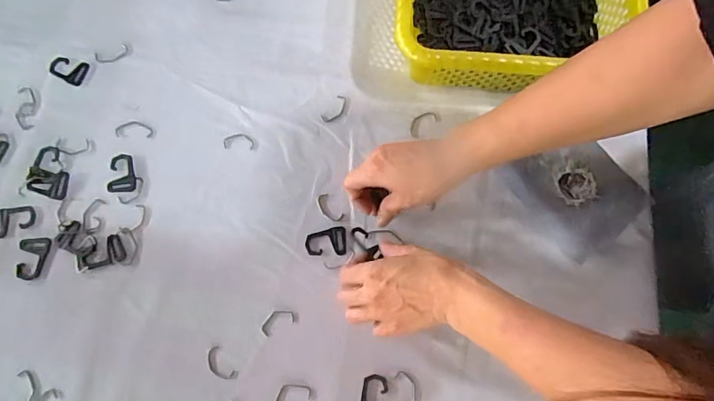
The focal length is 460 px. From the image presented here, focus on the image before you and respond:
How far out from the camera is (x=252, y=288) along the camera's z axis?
463 mm

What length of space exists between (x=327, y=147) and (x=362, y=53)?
4.94 inches

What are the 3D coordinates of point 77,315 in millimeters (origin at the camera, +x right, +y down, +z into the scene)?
(-272, 112, 446)

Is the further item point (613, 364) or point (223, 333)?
point (223, 333)

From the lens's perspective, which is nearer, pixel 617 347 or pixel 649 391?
pixel 649 391

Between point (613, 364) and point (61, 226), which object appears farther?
point (61, 226)

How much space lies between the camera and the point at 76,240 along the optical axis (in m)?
0.466

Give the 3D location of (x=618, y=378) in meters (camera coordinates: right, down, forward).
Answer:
(0.153, 0.104, 0.268)

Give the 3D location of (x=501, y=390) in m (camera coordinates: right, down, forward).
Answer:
(0.137, 0.179, 0.434)

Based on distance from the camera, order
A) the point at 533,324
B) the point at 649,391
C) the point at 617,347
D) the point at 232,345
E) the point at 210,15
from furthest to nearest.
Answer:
the point at 210,15
the point at 232,345
the point at 533,324
the point at 617,347
the point at 649,391

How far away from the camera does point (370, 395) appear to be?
1.423ft

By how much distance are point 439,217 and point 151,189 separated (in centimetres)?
30.7

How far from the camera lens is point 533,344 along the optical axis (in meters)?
0.310

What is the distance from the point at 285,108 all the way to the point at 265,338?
24.9cm

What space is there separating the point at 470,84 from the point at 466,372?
308mm

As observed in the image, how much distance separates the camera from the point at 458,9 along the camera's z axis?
0.537 meters

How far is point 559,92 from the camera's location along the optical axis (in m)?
0.333

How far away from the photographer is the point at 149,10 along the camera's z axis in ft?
1.800

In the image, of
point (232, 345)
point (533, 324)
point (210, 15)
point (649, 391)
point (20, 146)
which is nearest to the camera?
point (649, 391)

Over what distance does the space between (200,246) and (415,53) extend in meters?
0.291

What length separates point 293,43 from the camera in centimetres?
53.8

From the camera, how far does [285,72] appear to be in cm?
52.8

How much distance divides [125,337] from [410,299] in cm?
28.0
